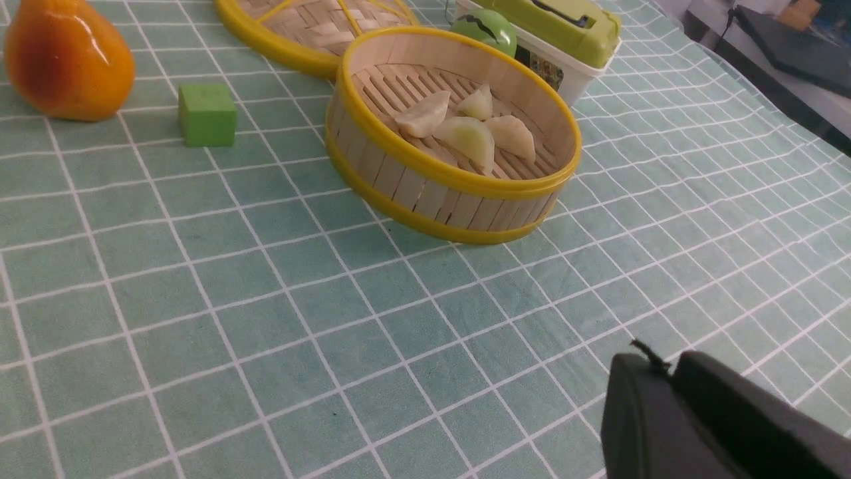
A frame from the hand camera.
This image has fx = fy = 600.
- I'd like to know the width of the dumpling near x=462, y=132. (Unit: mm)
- 31 millimeters
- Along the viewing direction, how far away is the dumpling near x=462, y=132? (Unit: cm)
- 51.4 centimeters
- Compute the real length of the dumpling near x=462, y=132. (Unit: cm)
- 5.2 centimeters
